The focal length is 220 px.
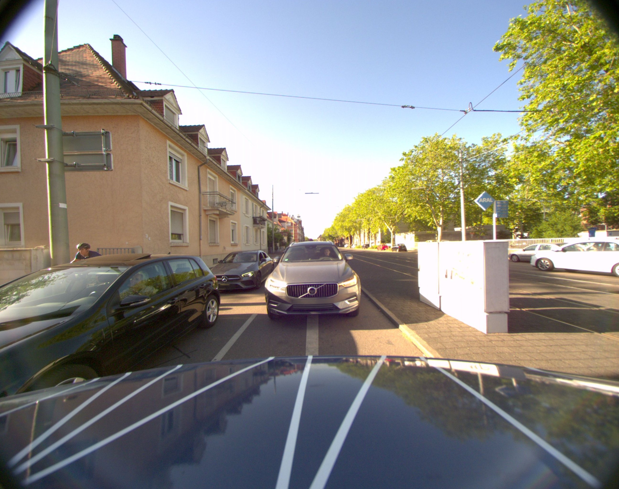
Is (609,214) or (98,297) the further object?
(609,214)

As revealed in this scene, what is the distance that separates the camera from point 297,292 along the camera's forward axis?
3764 mm

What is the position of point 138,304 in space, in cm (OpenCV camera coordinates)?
(-226, 76, 286)

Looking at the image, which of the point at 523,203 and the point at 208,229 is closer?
the point at 208,229

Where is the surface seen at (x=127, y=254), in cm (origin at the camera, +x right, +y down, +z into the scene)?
(-767, 32, 910)

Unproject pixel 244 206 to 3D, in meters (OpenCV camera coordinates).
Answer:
(-7.08, -4.32, 23.20)

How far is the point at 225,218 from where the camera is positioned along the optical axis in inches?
676

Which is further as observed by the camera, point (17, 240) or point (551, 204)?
point (551, 204)

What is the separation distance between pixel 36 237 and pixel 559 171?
27.8m

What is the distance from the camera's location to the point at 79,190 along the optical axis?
9.17 metres

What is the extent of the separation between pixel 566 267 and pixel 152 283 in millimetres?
14420

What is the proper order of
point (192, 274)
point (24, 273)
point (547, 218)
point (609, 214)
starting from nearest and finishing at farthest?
1. point (192, 274)
2. point (24, 273)
3. point (547, 218)
4. point (609, 214)

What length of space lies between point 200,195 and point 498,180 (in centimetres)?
3012

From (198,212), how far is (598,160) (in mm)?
22821

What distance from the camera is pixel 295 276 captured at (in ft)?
14.3

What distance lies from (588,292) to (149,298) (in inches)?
420

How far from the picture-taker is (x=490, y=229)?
4007 centimetres

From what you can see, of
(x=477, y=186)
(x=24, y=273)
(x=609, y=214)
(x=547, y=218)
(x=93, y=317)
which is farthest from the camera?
(x=609, y=214)

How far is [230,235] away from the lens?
753 inches

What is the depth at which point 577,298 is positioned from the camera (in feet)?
18.2

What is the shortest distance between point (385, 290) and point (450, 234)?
146 ft

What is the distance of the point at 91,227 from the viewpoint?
923 cm

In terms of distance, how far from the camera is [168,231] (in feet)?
35.9
